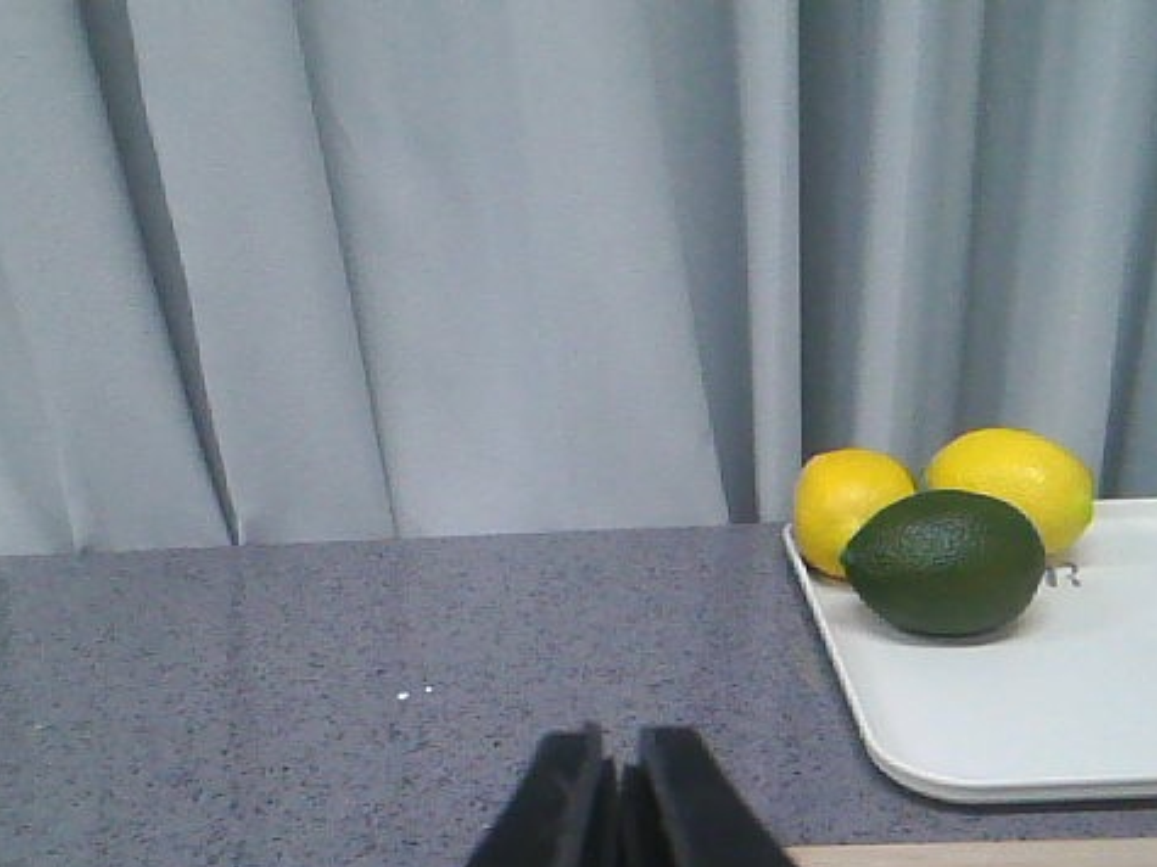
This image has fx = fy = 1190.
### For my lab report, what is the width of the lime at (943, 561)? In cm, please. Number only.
8.5

